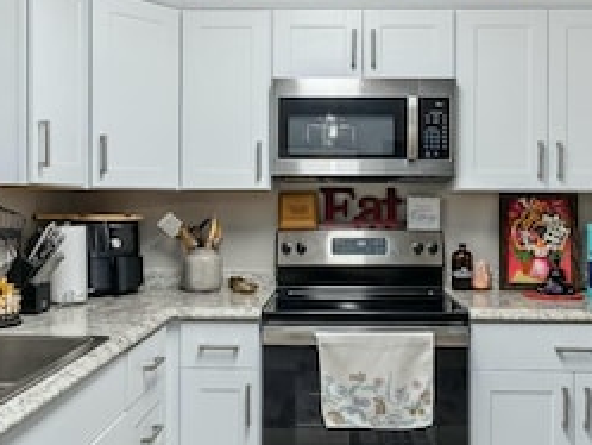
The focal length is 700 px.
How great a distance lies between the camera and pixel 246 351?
8.58 feet

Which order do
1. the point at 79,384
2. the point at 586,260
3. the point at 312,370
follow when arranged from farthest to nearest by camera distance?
the point at 586,260, the point at 312,370, the point at 79,384

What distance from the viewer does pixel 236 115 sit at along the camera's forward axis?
9.70 feet

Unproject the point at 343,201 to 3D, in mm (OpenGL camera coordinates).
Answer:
(221, 100, -3220)

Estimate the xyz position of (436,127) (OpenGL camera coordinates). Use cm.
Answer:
(58, 39, -285)

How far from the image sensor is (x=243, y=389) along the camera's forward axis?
8.55ft

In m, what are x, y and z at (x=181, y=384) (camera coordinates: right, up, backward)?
(-0.42, -0.60, -2.62)

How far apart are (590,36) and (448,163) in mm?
798

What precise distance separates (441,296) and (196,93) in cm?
136

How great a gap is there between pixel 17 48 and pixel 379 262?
1721mm

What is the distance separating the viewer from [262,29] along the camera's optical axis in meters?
2.94

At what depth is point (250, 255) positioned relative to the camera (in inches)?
130

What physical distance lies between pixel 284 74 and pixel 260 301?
95 cm

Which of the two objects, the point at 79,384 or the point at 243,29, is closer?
the point at 79,384

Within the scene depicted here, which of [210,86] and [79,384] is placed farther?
[210,86]

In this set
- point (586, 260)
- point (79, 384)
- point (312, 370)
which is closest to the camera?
point (79, 384)

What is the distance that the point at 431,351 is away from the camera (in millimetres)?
2488

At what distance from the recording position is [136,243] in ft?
10.0

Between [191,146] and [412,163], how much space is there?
3.05 ft

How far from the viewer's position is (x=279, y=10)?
2933mm

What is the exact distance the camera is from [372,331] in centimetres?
251

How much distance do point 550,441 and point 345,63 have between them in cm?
168
